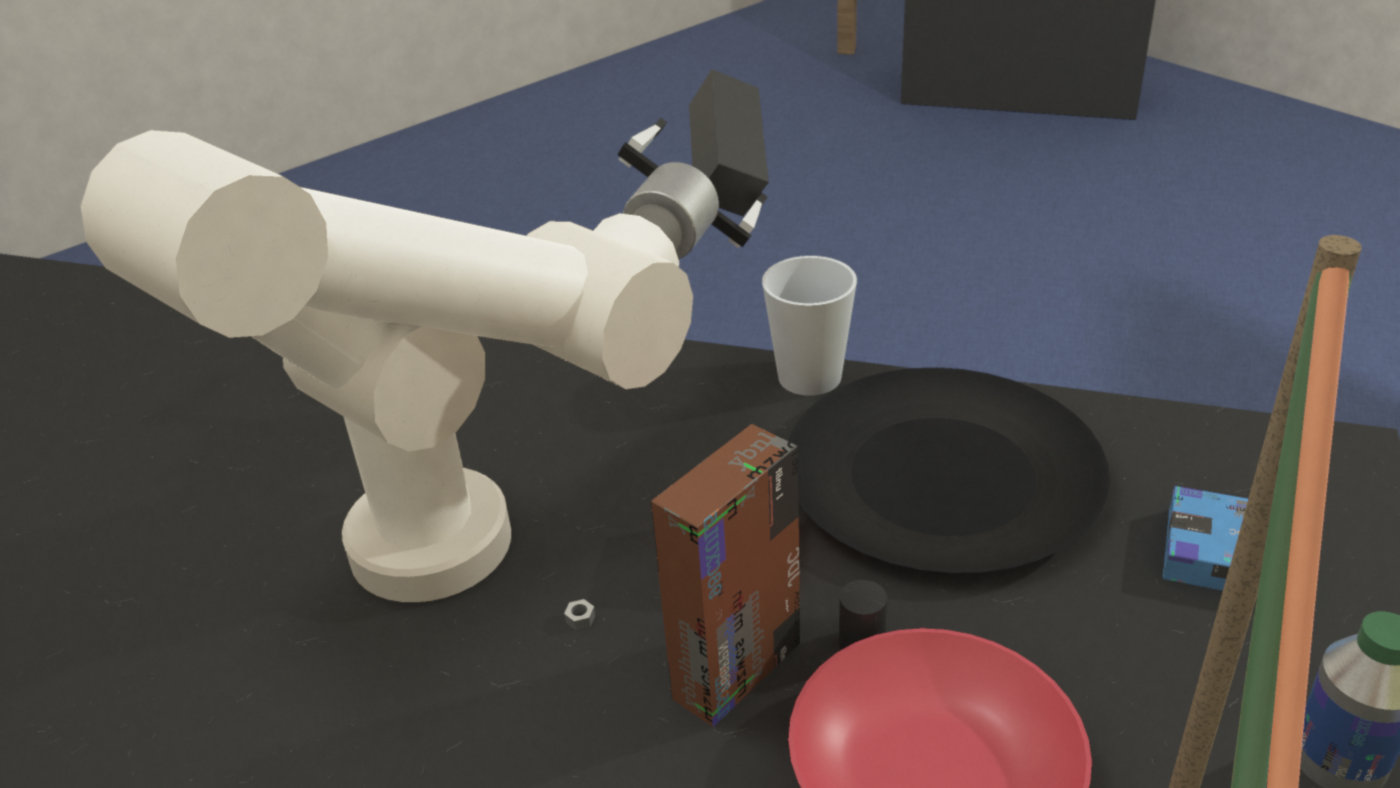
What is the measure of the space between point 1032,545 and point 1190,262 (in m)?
2.237

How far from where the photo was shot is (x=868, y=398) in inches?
43.05

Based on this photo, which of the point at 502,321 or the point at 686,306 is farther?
the point at 686,306

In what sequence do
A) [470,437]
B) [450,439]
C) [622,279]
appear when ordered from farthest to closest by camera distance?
[470,437] → [450,439] → [622,279]

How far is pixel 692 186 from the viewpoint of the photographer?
100.6cm

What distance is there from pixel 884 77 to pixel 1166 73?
861 mm

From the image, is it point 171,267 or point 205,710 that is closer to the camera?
point 171,267

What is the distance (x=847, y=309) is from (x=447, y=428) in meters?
0.378

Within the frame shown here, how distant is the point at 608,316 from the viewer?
85.5 centimetres

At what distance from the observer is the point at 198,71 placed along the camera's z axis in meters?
3.332

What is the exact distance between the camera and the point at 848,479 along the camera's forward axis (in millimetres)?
1021

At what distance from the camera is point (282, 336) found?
30.57 inches

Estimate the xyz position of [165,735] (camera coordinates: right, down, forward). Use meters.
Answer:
(-0.369, 0.236, 0.854)

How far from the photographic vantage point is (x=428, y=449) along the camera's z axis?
896 millimetres

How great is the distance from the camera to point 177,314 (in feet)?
4.269

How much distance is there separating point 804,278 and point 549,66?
314.6cm

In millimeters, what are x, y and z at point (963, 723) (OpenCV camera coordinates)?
(174, 218, 819)
